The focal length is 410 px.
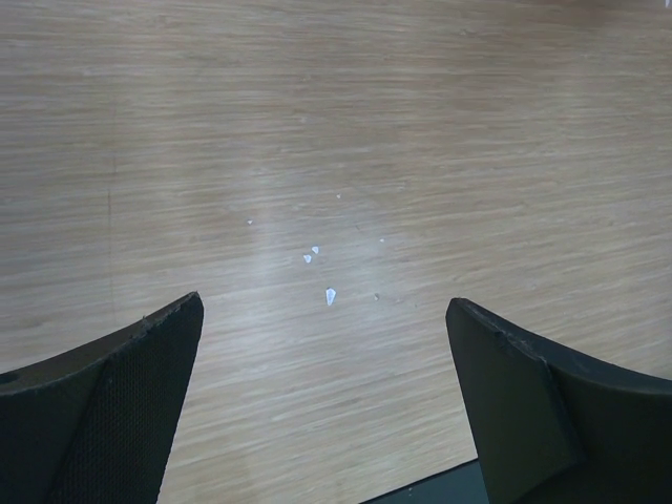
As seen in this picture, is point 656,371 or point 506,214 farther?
point 656,371

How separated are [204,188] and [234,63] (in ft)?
0.331

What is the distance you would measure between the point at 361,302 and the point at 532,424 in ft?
0.988

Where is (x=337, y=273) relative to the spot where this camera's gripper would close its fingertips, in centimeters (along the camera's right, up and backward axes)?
(0.4, 0.1, -22.7)

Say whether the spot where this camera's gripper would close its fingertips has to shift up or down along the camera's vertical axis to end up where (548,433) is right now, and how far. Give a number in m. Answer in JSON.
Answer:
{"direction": "down", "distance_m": 0.018}

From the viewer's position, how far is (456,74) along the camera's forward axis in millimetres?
394

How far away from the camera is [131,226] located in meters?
0.311

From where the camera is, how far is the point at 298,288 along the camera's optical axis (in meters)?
0.365

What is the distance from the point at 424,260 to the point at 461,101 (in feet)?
0.523

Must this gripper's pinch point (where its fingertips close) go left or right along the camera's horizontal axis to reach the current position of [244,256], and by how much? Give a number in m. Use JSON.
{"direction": "left", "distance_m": 0.074}

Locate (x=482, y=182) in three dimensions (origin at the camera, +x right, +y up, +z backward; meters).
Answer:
(0.149, 0.074, -0.420)

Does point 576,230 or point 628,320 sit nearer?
point 576,230

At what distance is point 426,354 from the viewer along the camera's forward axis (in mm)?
423

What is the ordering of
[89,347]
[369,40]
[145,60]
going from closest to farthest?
[89,347]
[145,60]
[369,40]

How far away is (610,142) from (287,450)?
1.619 ft

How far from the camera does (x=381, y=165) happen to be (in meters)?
0.378

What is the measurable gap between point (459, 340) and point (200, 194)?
25.2cm

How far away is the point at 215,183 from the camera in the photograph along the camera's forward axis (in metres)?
0.329

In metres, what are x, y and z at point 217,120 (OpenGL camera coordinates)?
(-0.094, 0.105, -0.323)

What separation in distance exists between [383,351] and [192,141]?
0.256m

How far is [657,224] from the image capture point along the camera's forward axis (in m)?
0.528

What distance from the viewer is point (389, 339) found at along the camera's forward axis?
1.328ft

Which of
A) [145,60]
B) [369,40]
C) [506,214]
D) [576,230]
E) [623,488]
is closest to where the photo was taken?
[623,488]

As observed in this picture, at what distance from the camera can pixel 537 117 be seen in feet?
1.428

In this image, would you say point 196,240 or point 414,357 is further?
point 414,357

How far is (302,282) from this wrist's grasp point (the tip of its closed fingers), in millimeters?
218

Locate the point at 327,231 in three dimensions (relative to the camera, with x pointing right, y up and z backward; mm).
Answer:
(-9, 20, -367)
